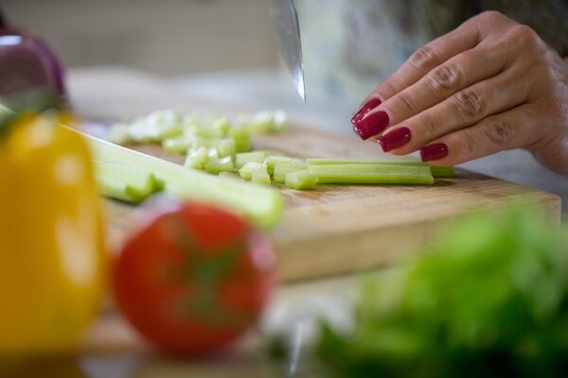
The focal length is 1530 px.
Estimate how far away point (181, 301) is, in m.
0.67
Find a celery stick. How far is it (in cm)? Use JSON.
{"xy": [198, 183], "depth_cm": 85.9}
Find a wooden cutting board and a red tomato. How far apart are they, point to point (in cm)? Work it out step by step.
Wooden cutting board: at (321, 209), depth ≈ 88.0 cm
Red tomato: at (194, 279), depth ≈ 66.7 cm
Gap across the image ≈ 6.7 cm
Depth gap = 88.0 - 66.7 = 21.3 cm
Distance = √(gap across the image² + depth gap²) = √(6.7² + 21.3²) = 22.3 cm
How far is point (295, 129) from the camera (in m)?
1.16
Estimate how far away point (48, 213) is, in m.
0.67
